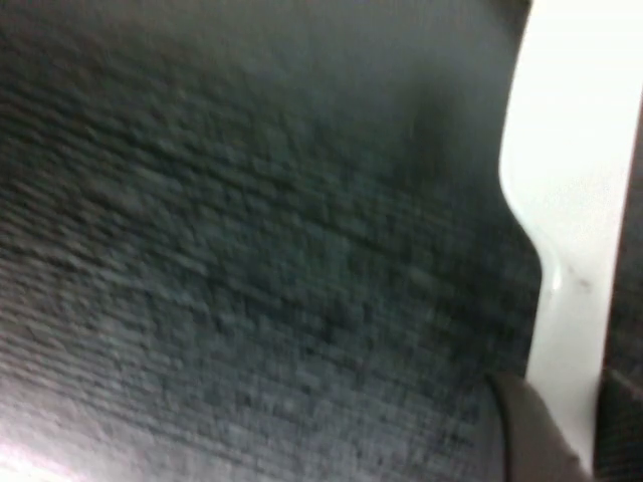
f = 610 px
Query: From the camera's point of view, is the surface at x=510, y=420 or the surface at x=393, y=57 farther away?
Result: The surface at x=393, y=57
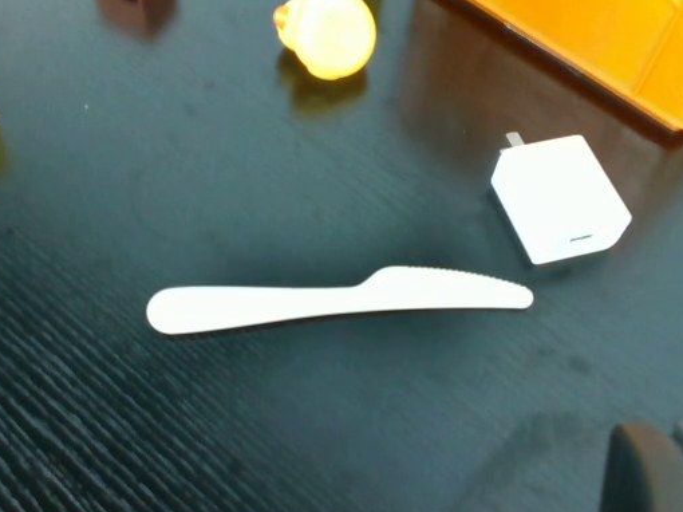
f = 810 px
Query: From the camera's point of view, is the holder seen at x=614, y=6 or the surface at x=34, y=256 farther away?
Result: The holder seen at x=614, y=6
